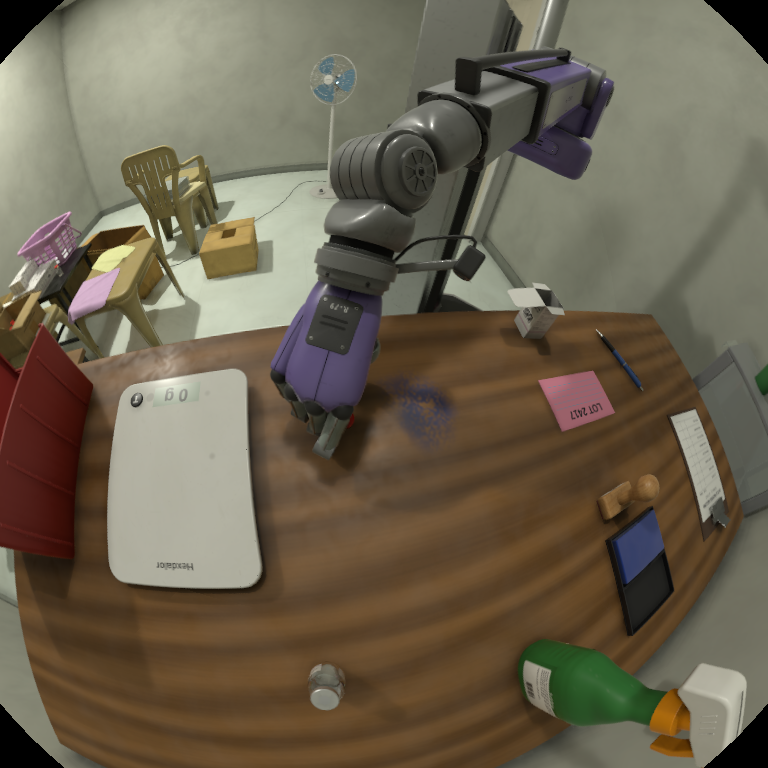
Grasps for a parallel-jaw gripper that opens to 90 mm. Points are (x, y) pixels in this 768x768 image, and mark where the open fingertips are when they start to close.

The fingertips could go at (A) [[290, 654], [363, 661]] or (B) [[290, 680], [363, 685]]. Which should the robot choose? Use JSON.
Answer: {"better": "B", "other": "slips"}

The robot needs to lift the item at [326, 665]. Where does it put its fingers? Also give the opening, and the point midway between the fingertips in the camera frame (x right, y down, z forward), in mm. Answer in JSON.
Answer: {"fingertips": [[295, 676], [358, 685]], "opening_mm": 50, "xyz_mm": [-45, 234, 150]}

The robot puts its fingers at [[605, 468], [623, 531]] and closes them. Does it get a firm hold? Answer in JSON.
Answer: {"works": false, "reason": "misses"}

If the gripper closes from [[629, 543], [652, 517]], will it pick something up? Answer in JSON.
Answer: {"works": false, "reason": "misses"}

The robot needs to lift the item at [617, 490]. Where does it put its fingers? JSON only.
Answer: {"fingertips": [[630, 472], [643, 511]]}

